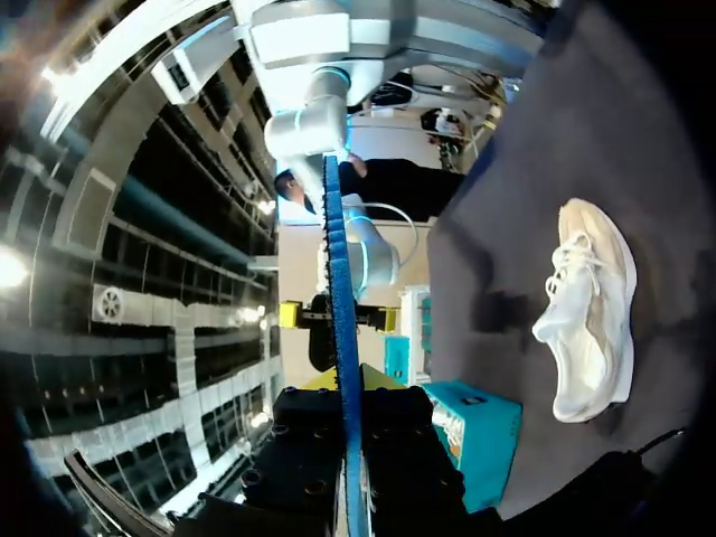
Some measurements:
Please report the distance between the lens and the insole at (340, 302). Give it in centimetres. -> Approximately 7.8 cm.
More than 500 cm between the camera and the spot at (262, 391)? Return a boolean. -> True
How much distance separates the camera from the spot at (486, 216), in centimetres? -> I'd say 54.7 cm.
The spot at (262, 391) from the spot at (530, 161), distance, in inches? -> I'd say 350.4 in.
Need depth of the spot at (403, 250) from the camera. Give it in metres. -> 2.295 m, roughly.
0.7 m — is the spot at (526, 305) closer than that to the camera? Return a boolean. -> True
